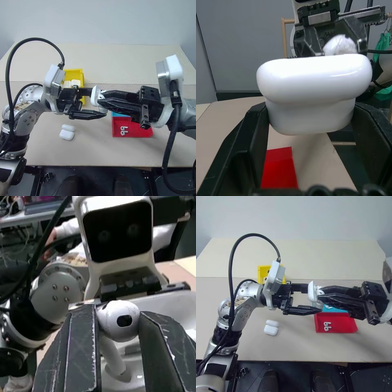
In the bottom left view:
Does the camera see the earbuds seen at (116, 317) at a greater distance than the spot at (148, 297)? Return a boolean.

False

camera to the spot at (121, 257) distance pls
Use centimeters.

Roughly 17.6 cm

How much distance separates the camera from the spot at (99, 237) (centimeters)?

Roughly 16.6 cm

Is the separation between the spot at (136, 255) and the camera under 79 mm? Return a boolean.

False

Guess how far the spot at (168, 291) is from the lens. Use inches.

Roughly 6.4 in

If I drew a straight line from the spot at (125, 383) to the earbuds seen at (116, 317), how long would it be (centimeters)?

Roughly 3.6 cm

